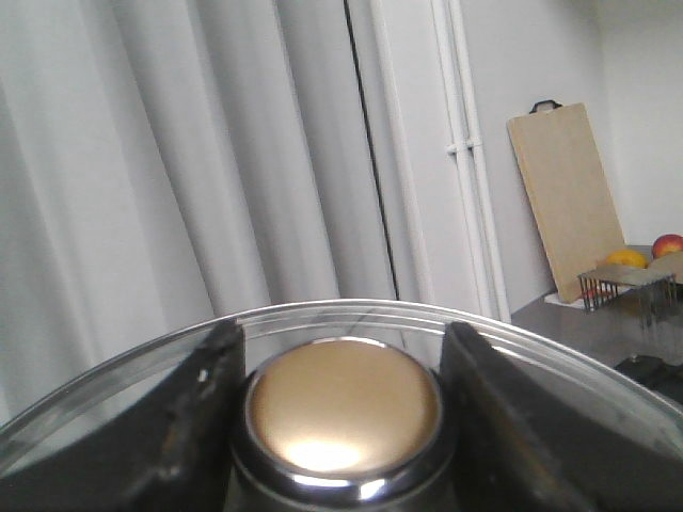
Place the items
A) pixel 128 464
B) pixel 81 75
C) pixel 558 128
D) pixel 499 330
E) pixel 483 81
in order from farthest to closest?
pixel 558 128 > pixel 483 81 > pixel 81 75 > pixel 499 330 > pixel 128 464

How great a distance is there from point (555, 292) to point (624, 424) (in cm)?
112.8

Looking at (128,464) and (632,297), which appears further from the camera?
(632,297)

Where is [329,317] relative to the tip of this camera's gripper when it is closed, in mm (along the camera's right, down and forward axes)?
(-6, 7, 135)

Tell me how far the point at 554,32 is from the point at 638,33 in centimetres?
21.0

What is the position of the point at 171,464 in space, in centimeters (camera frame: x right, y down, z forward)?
(-2.5, 3.3, 7.7)

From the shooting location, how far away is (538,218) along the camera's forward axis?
1.060 m

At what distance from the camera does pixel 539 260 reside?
43.92 inches

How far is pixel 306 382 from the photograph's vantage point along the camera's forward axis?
0.347 ft

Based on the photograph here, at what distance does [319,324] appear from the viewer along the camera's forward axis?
246mm

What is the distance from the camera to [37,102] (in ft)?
1.810

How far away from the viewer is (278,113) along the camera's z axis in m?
0.730

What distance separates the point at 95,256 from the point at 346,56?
1.490 feet

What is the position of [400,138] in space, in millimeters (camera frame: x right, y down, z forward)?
(96, -159, 866)

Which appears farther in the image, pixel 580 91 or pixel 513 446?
pixel 580 91

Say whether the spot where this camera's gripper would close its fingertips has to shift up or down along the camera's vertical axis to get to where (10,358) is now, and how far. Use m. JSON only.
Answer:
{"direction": "down", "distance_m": 0.091}

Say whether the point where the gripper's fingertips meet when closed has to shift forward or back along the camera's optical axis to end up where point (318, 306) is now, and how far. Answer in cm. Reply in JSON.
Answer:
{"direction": "forward", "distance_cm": 14.0}

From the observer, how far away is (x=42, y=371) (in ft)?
1.846

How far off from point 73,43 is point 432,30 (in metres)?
0.581

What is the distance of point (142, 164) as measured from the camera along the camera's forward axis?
1.927 feet

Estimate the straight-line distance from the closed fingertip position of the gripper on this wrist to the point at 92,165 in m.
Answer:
0.532

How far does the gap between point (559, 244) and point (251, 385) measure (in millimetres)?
1085

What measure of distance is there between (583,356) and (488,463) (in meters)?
0.035

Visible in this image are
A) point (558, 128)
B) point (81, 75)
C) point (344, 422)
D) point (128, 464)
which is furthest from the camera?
point (558, 128)

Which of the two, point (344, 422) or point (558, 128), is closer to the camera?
point (344, 422)

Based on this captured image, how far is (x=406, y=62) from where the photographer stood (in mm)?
867

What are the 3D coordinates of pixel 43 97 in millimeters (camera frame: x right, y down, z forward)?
(-309, -142, 550)
